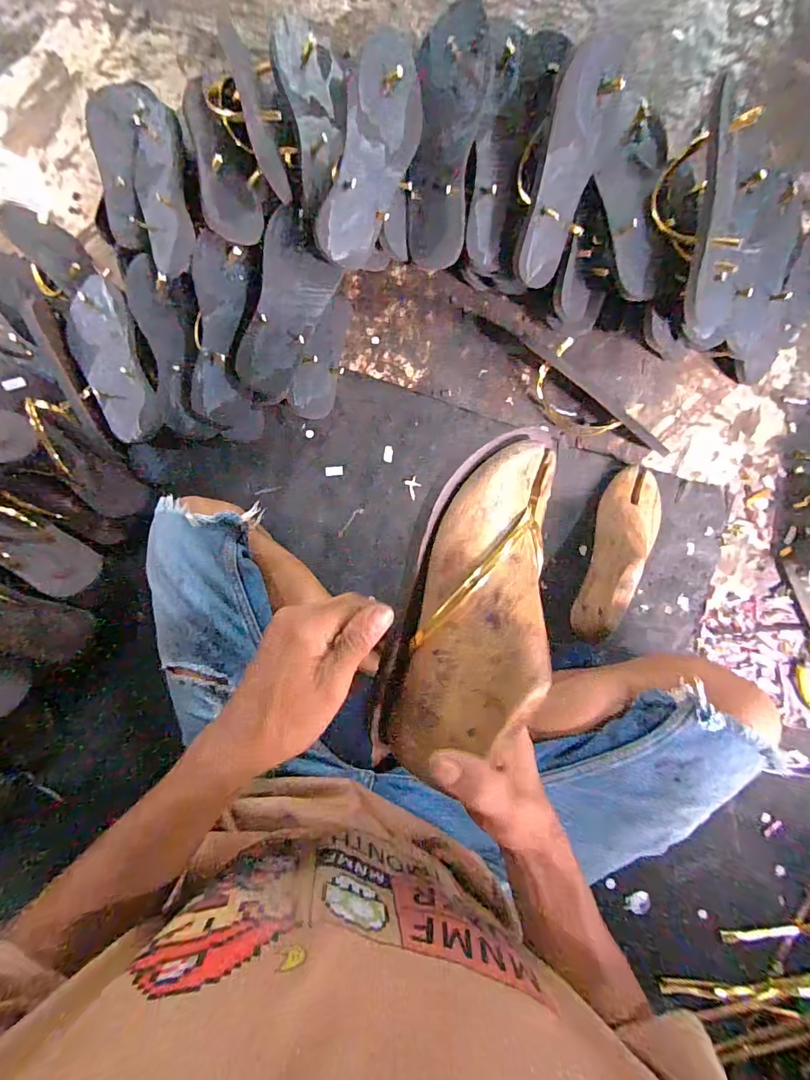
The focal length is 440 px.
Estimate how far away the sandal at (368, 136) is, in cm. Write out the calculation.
Edges: (403, 35), (348, 270)
Physical size ≈ 28.5 cm
Apparent size = √((403 − 348)² + (270 − 35)²) = 241 px
Distance from the camera = focal length × physical size ÷ apparent size = 440 × 28.5 ÷ 241 = 52.0 cm
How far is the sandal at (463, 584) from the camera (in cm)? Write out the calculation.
Edges: (539, 432), (427, 779)
Physical size ≈ 24.2 cm
Apparent size = √((539 − 427)² + (779 − 432)²) = 365 px
Distance from the camera = focal length × physical size ÷ apparent size = 440 × 24.2 ÷ 365 = 29.2 cm
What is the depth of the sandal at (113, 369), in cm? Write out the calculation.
Edges: (85, 278), (140, 441)
Physical size ≈ 22.6 cm
Apparent size = √((140 − 85)² + (441 − 278)²) = 172 px
Distance from the camera = focal length × physical size ÷ apparent size = 440 × 22.6 ÷ 172 = 57.8 cm
